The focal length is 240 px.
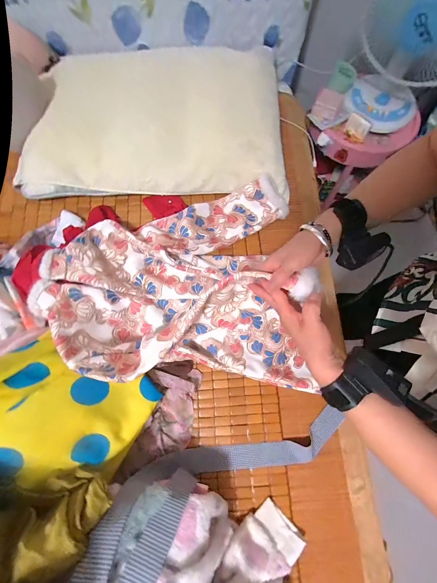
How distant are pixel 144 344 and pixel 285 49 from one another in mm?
879

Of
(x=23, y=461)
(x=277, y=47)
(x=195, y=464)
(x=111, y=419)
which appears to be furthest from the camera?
(x=277, y=47)

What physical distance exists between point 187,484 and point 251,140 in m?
0.766

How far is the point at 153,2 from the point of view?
59.4 centimetres

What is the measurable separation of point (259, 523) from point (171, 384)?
0.305 m

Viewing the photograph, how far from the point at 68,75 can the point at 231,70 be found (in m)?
0.407

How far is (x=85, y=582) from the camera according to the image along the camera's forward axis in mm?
314

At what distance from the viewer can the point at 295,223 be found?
2.150ft

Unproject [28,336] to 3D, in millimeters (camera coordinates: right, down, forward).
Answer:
(-372, 89, 479)

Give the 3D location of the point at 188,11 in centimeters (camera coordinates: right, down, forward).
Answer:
(-7.4, -70.0, 61.1)

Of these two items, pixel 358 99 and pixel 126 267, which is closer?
pixel 126 267

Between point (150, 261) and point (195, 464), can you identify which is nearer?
point (195, 464)

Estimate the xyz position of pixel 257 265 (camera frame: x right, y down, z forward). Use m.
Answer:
(0.093, -0.063, 0.583)

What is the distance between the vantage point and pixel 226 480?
498 millimetres

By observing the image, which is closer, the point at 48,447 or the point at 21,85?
the point at 48,447

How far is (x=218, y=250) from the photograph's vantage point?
0.620 m

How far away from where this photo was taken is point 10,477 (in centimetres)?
37.4

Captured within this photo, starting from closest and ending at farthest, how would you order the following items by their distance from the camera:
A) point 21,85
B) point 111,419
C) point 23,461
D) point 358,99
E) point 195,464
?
point 23,461 < point 111,419 < point 195,464 < point 21,85 < point 358,99

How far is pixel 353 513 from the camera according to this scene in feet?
1.615

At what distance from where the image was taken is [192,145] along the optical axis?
584 mm

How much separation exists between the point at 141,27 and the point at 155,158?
14.34 inches

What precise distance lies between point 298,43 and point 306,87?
0.164 m

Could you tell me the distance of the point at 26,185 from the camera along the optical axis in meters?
0.624
